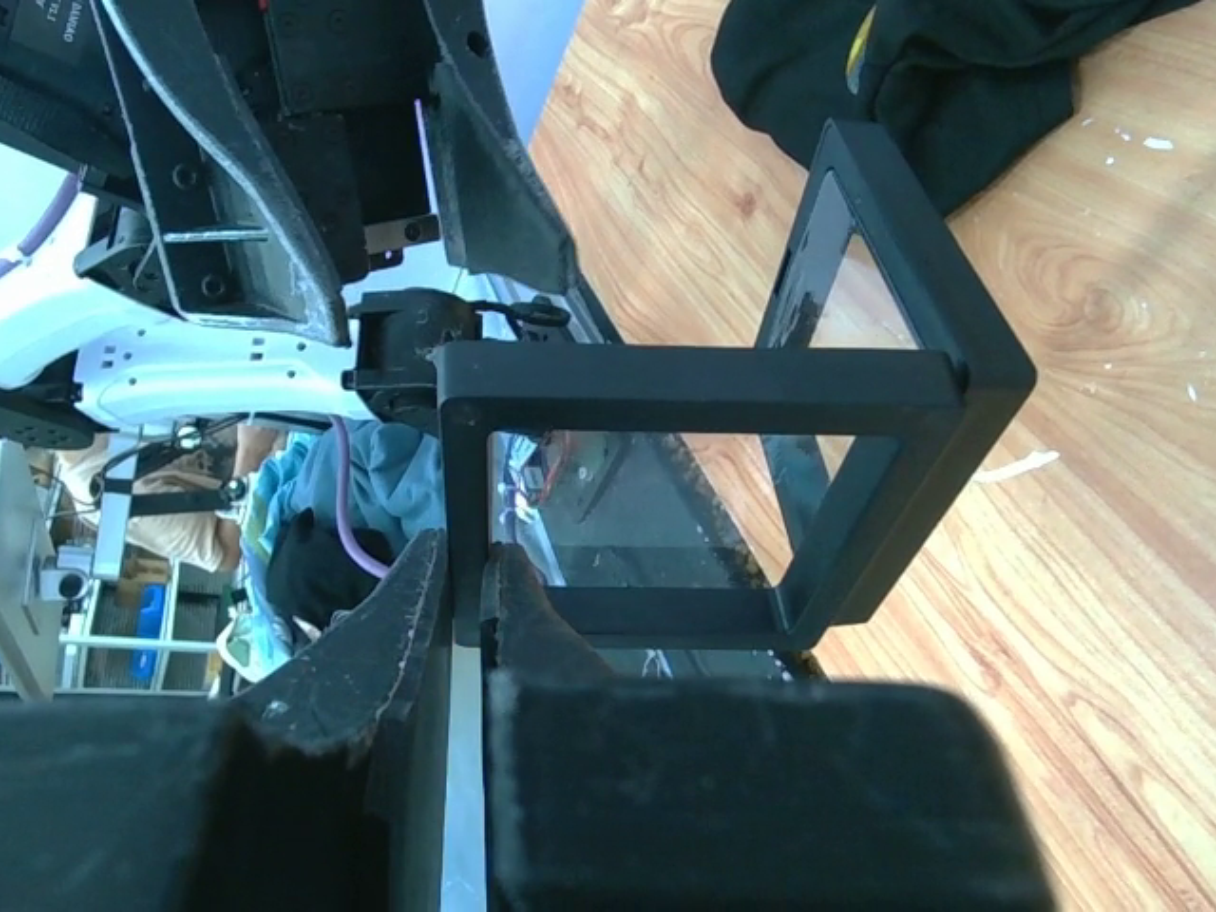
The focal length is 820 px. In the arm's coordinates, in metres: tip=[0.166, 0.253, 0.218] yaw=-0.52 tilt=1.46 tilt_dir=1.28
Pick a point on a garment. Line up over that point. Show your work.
Garment: at (968, 61)
Going straight down, the gripper lands at: (1134, 644)
Gap right in the image ≈ 0.025 m, ignoring height (the point only appears left of the landing spot because of the viewpoint)
Gap up in the image ≈ 0.190 m
Image right, in the arm's axes = (cos(yaw), sin(yaw)) = (cos(-0.52), sin(-0.52)) = (0.868, -0.497)
Image up, in the arm's axes = (-sin(yaw), cos(yaw)) = (0.497, 0.868)
Move = gap right × image right + gap up × image up = 0.025 × (0.868, -0.497) + 0.190 × (0.497, 0.868) = (0.116, 0.152) m
Target = tip + move = (0.166, 0.253) + (0.116, 0.152) = (0.282, 0.405) m
Length of the move = √(0.116² + 0.152²) = 0.191 m
Lined up before the move (within 0.02 m)? 0.191 ≥ 0.02, so no
